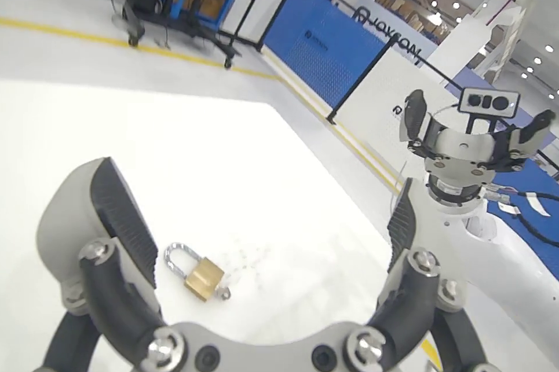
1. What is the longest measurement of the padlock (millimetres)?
98
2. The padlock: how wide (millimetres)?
42
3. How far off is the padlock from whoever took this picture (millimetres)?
328
